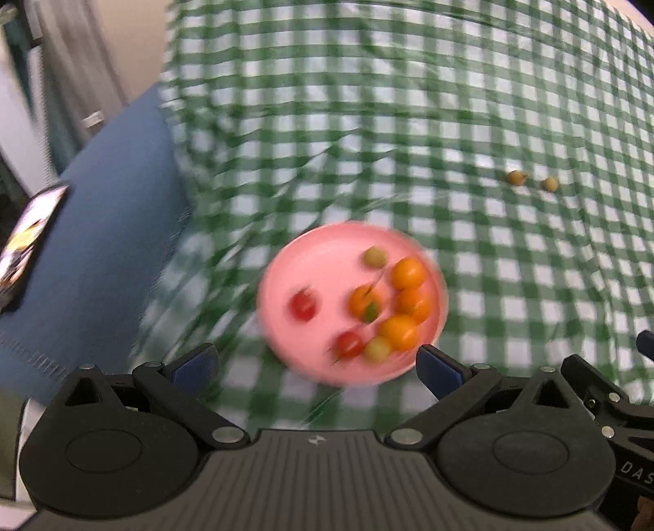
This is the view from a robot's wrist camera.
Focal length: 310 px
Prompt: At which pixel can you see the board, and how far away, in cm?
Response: not found

